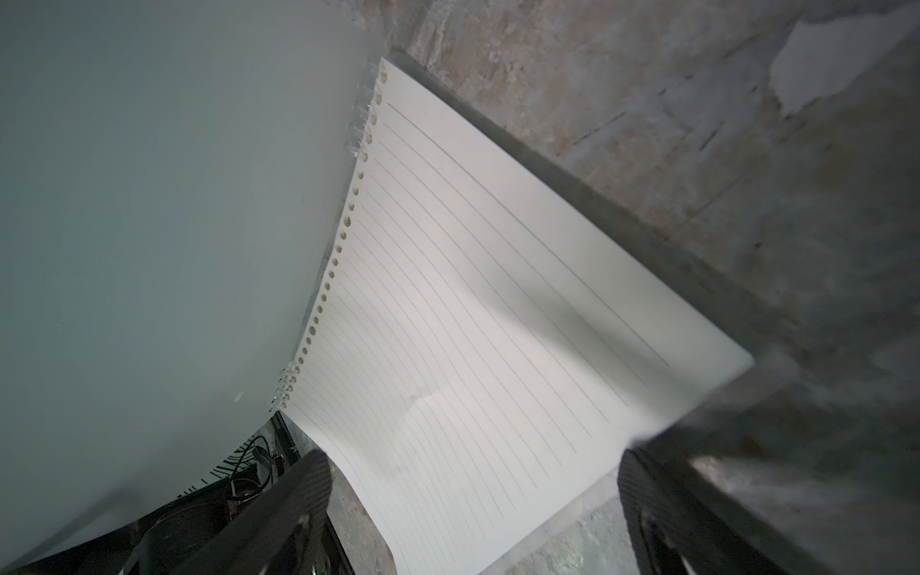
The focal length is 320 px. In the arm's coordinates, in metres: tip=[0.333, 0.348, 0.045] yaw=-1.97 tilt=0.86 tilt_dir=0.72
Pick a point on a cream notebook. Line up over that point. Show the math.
Cream notebook: pixel (500, 350)
Spot straight below the gripper: (535, 422)
Offset right in the picture ≈ -0.015 m
Offset up in the picture ≈ 0.023 m
Picture right, in the arm's axes = (cos(yaw), sin(yaw)) = (cos(-1.97), sin(-1.97)) = (-0.389, -0.921)
Picture up, in the arm's axes = (-sin(yaw), cos(yaw)) = (0.921, -0.389)
Move = offset right × picture right + offset up × picture up = -0.015 × (-0.389, -0.921) + 0.023 × (0.921, -0.389) = (0.027, 0.005) m
Target = tip + move = (0.333, 0.348) + (0.027, 0.005) = (0.360, 0.353) m
Length of the move = √(0.027² + 0.005²) = 0.027 m
Lined up before the move (within 0.02 m)? 0.027 ≥ 0.02, so no
